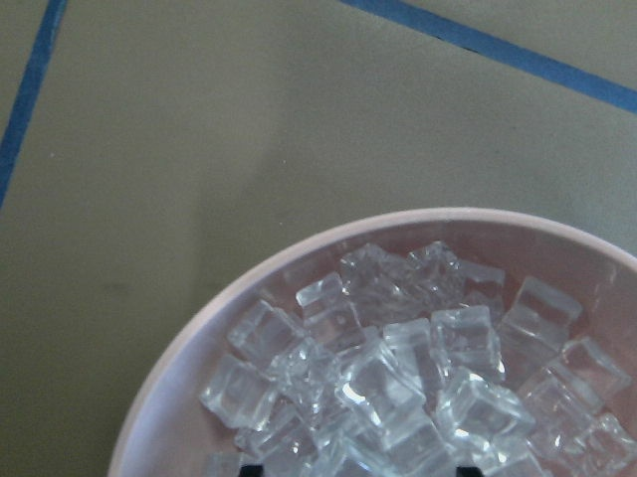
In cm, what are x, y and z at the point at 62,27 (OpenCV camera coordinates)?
(-12.2, -10.0, 21.8)

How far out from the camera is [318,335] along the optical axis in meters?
0.182

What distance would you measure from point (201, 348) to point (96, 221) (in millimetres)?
107

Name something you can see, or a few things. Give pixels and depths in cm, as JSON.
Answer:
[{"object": "ice", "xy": [397, 389], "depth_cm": 17.0}]

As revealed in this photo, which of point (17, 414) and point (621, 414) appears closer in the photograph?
point (621, 414)

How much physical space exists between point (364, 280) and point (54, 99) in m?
0.172

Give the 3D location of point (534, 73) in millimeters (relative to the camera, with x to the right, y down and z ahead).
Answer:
(104, -79, 222)

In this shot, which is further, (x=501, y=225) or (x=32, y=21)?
(x=32, y=21)

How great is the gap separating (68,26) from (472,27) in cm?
19.2

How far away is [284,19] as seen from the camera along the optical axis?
21.9 centimetres

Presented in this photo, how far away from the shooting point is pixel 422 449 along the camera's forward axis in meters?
0.166

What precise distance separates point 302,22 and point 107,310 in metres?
0.169

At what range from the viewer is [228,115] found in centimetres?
22.2

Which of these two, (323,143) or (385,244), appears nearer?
(385,244)

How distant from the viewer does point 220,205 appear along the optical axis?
224mm

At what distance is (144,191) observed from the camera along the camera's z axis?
0.734ft

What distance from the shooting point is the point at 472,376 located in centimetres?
16.9

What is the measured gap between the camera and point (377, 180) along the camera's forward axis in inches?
8.83
